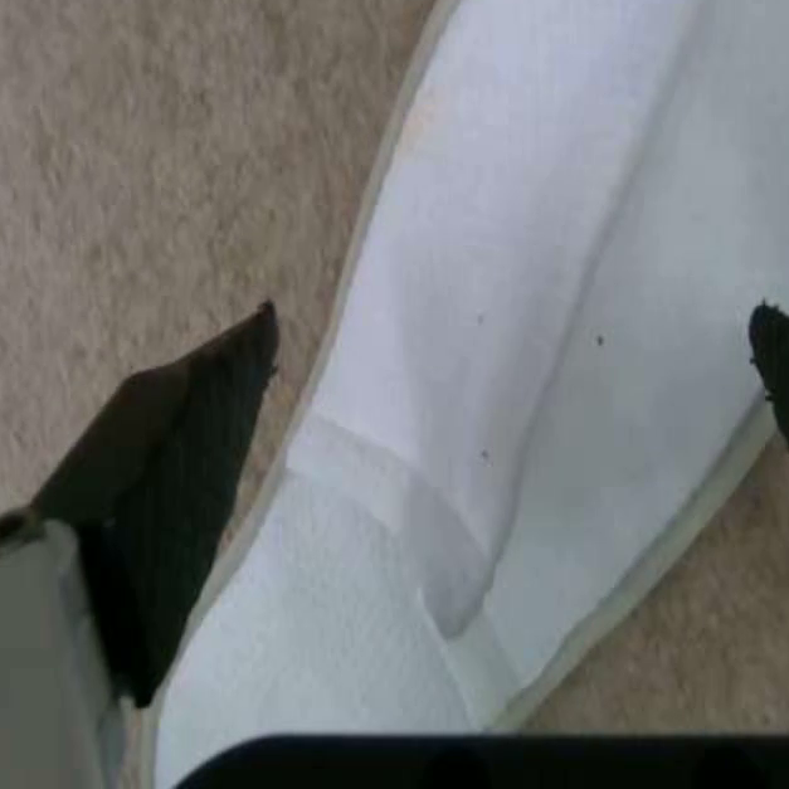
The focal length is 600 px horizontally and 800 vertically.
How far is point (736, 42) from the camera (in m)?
0.121
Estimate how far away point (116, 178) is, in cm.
19.2
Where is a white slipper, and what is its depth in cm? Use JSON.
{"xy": [633, 151], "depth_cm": 12.6}
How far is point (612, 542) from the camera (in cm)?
13.9
